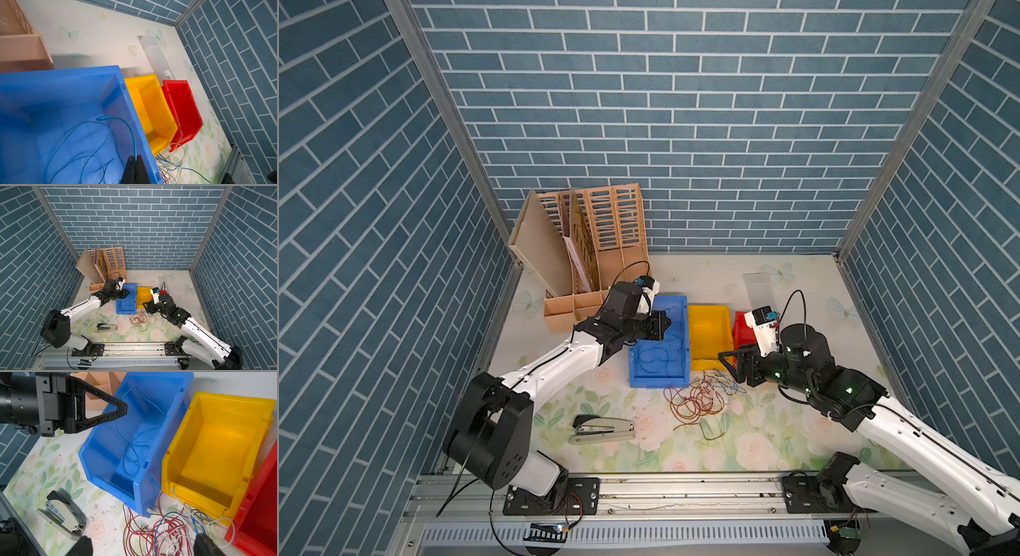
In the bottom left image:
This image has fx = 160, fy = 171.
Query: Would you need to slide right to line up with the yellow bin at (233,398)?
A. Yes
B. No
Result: A
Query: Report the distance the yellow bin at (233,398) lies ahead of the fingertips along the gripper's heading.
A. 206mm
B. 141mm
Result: A
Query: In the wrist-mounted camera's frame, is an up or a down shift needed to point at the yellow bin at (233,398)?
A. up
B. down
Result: A
